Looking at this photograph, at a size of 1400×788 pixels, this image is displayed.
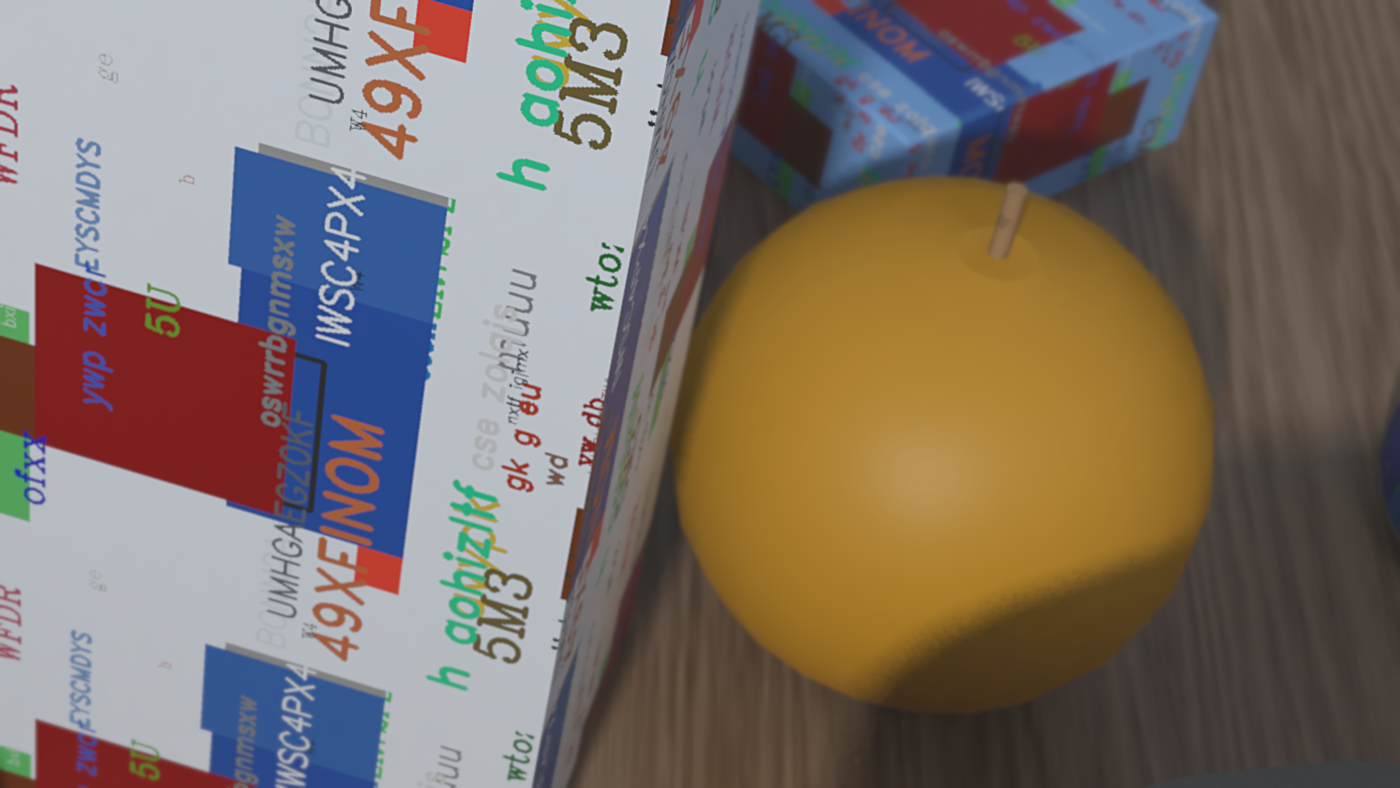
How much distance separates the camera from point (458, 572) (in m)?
0.29

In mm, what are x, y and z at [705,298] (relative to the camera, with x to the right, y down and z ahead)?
(1, -15, 427)

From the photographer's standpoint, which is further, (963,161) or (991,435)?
(963,161)

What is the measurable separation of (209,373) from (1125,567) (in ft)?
0.39

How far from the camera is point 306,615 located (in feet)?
0.98

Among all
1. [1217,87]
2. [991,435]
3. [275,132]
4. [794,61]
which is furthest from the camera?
[1217,87]

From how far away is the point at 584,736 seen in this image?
1.172 feet

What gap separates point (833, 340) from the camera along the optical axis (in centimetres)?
33.4

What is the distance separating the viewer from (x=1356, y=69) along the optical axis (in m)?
0.50

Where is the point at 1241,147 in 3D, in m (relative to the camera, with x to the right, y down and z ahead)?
(0.093, -0.042, 0.479)

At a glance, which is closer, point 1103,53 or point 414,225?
point 414,225

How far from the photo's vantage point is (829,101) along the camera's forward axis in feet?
1.41

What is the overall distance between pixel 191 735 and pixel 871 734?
0.311ft

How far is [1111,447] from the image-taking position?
0.33 meters

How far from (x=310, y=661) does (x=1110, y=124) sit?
202mm

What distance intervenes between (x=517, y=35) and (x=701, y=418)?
0.11m

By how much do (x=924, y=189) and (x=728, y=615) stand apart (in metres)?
0.07

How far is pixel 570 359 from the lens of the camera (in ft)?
0.88

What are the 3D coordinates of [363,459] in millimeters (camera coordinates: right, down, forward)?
(-34, 7, 283)

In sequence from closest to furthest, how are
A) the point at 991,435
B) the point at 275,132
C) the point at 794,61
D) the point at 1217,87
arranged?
the point at 275,132 < the point at 991,435 < the point at 794,61 < the point at 1217,87

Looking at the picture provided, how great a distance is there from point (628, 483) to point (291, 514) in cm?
4.4

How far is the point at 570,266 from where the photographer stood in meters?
0.26

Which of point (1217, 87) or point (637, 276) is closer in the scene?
point (637, 276)
